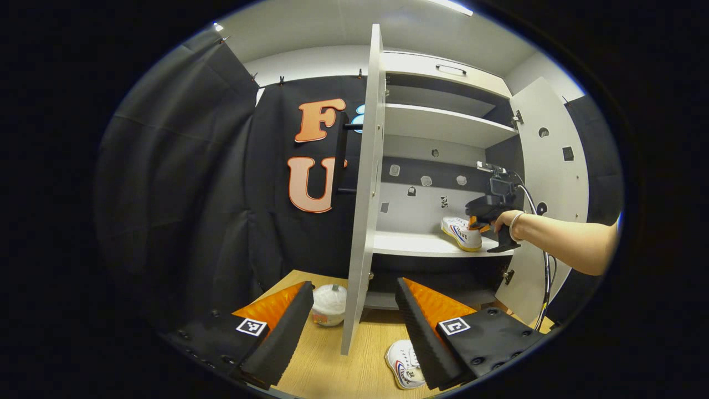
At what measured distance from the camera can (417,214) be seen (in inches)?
23.71

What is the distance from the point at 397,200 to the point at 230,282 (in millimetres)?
899

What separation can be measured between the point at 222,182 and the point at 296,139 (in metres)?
0.421

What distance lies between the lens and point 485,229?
36.3 centimetres

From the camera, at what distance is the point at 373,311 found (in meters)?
0.504

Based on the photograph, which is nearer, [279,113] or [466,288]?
[466,288]

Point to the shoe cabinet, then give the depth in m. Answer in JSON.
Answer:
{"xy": [443, 124], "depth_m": 0.465}

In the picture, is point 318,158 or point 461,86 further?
point 318,158

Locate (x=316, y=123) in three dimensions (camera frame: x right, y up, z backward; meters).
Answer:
(-0.186, 0.430, -0.772)

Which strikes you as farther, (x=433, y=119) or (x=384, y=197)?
(x=384, y=197)

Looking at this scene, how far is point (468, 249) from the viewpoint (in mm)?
364

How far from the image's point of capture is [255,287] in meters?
0.742

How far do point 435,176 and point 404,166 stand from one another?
0.122 m

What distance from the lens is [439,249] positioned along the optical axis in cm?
39.7

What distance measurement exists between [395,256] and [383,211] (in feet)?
0.634

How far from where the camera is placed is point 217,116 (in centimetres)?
56.9

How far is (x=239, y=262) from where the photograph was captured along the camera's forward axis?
0.674m

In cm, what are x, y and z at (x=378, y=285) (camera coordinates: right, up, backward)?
(7.6, -29.6, -49.7)
